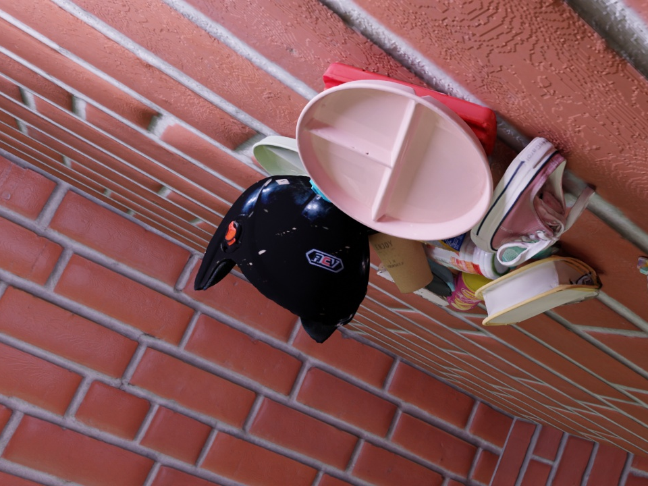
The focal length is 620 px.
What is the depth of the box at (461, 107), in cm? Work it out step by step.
Edges: (328, 65), (496, 135)
Real span parallel to the image plane: about 20.8 cm
Span in pixels = sqrt((496 - 328)^2 + (135 - 65)^2) = 182 px
Distance from the camera = focal length * real span / span in pixels = 620 * 20.8 / 182 = 70.9 cm
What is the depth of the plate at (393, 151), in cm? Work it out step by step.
Edges: (300, 157), (487, 157)
Real span parallel to the image plane: about 20.8 cm
Span in pixels = 487 - 300 = 187 px
Distance from the camera = focal length * real span / span in pixels = 620 * 20.8 / 187 = 69.0 cm
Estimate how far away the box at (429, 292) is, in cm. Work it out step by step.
Edges: (378, 267), (449, 302)
Real span parallel to the image plane: about 16.6 cm
Span in pixels = sqrt((449 - 378)^2 + (302 - 267)^2) = 79 px
Distance from the camera = focal length * real span / span in pixels = 620 * 16.6 / 79 = 130.3 cm
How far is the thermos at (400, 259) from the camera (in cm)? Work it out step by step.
Edges: (378, 232), (412, 292)
Real span parallel to the image plane: about 11.2 cm
Span in pixels = sqrt((412 - 378)^2 + (292 - 232)^2) = 69 px
Distance from the camera = focal length * real span / span in pixels = 620 * 11.2 / 69 = 100.6 cm
